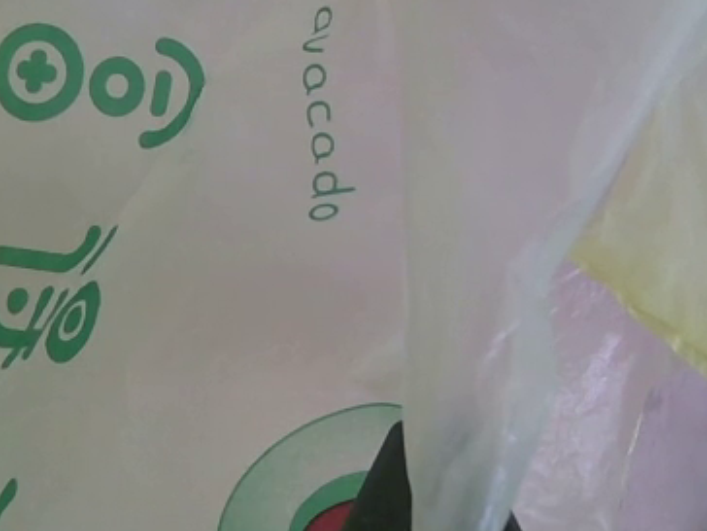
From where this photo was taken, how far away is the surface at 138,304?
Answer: ~24.6 cm
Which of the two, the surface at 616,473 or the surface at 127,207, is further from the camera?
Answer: the surface at 616,473
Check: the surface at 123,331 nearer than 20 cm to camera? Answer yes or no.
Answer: no
